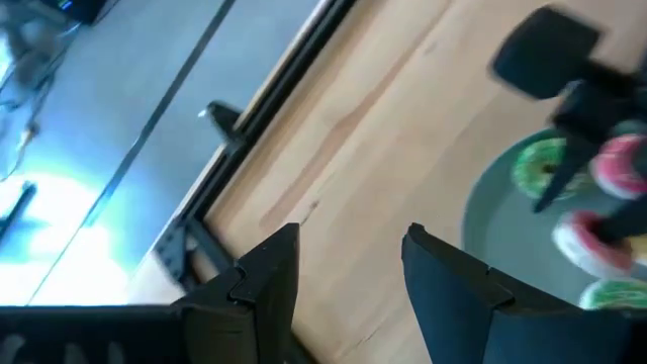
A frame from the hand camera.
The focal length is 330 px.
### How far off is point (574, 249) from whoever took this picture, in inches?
8.4 inches.

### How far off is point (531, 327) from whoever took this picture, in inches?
1.9 inches.

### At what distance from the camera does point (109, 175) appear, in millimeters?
1982 millimeters.

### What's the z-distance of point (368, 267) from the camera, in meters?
0.332 meters.

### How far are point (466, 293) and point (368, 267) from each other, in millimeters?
275 millimeters.

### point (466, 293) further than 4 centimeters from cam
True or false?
True.

